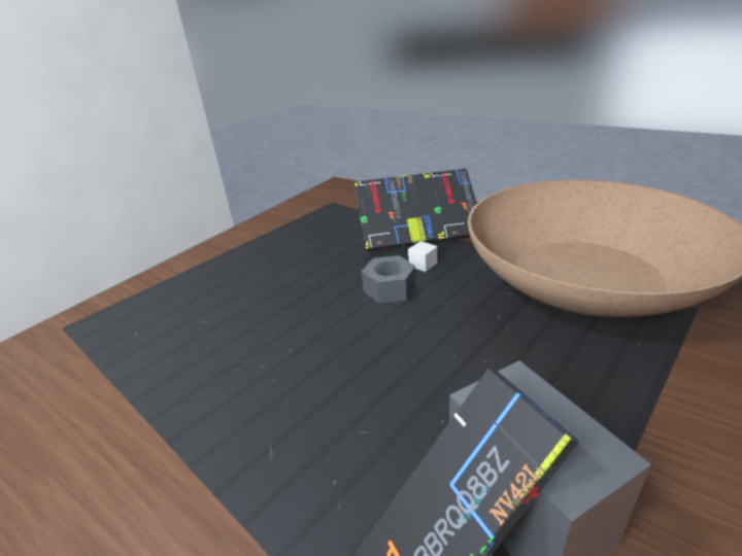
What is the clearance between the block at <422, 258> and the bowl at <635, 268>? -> 4 centimetres
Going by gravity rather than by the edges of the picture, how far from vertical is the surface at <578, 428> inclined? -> 90°
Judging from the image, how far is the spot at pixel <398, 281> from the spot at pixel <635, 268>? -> 20 centimetres
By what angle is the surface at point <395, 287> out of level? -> 90°
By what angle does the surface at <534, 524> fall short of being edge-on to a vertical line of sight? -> 0°
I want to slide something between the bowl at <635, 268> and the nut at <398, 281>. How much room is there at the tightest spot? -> 5 centimetres
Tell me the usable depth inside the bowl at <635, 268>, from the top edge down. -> 4 centimetres
